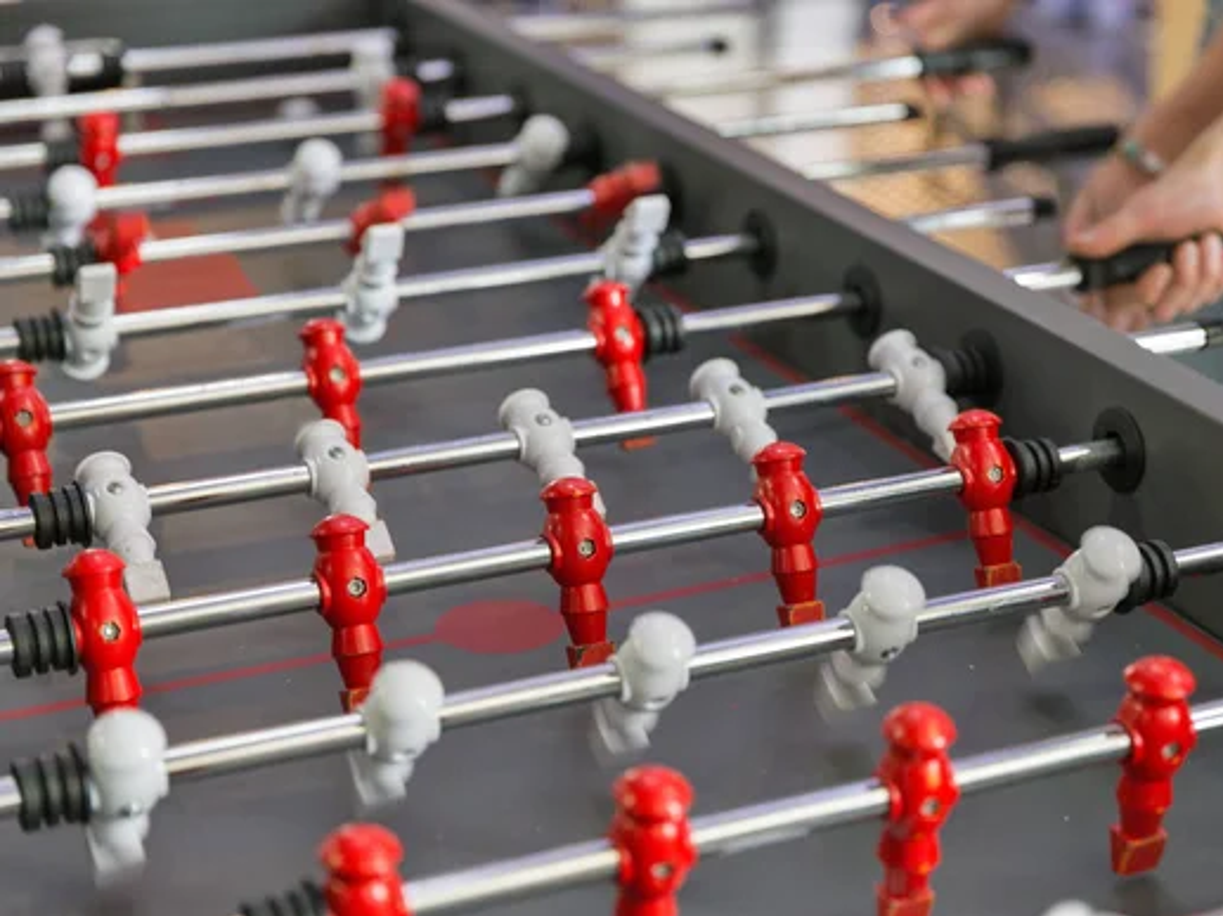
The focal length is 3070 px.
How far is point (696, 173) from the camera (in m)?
2.219
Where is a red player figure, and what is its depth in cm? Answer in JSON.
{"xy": [914, 813], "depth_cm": 145.2}
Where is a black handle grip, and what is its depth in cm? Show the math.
Pixel: (1051, 145)
Endpoints: (987, 155), (1120, 133)
Size in pixels = sqrt((1120 - 987)^2 + (155 - 133)^2) = 135 px
Real size ≈ 10.7 cm
Depth = focal length * real size / size in pixels = 3070 * 10.7 / 135 = 243.3 cm
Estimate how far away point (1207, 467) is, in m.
1.702
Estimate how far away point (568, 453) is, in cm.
180.9
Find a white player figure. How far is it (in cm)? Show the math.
Pixel: (124, 789)
Endpoints: (112, 881), (131, 711)
Size in pixels = sqrt((131 - 112)^2 + (881 - 711)^2) = 171 px
Real size ≈ 8.2 cm
Depth = focal length * real size / size in pixels = 3070 * 8.2 / 171 = 147.2 cm
